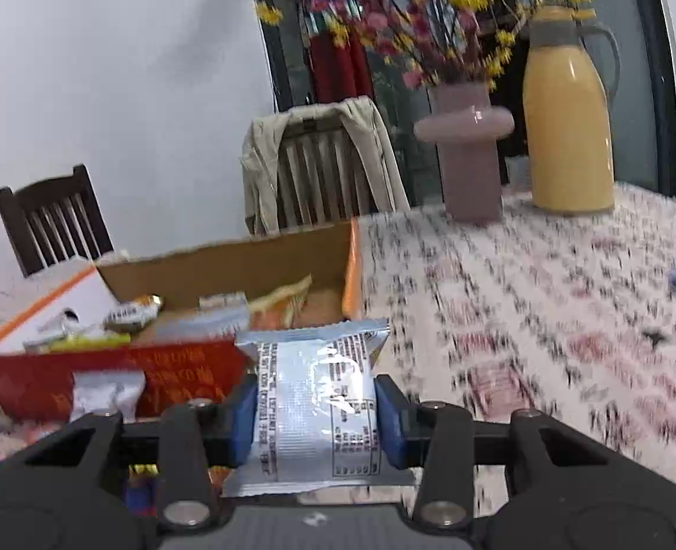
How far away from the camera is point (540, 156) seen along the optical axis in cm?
59.5

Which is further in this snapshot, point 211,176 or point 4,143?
point 211,176

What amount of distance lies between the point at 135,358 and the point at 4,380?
0.154 metres

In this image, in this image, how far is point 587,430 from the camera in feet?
0.681

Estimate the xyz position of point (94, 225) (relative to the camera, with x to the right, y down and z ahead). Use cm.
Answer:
(-76.9, -16.0, 122.3)

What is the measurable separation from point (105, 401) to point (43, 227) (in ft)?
3.318

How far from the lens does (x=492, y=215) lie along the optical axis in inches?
24.05

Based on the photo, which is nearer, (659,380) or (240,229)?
(659,380)

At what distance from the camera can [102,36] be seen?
1.362m

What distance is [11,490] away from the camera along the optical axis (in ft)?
0.157

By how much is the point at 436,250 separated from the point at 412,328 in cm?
19.8

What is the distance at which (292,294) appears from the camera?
42.2 centimetres

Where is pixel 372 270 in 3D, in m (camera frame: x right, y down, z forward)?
(0.041, -0.006, 0.508)

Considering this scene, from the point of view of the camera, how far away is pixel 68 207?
1.124 meters

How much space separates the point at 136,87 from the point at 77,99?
19.37 inches

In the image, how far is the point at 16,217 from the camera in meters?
0.874

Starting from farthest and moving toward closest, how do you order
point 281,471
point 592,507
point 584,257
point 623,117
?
point 623,117
point 584,257
point 281,471
point 592,507

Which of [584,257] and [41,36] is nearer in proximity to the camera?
[584,257]

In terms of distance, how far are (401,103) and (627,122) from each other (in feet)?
4.608

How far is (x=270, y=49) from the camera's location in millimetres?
1875

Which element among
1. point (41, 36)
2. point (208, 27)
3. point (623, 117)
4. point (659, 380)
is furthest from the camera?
point (623, 117)

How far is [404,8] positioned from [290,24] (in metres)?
1.607

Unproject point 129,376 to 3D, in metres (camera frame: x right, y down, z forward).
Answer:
(-0.135, 0.066, 0.256)
